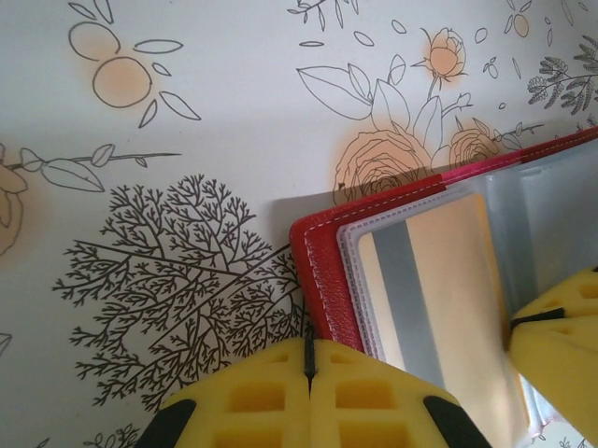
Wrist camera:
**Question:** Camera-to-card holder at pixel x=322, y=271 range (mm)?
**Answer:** Roughly 92 mm.

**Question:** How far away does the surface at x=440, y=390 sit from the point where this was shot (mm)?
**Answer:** Roughly 65 mm.

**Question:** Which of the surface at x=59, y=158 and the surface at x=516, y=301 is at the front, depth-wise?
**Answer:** The surface at x=59, y=158.

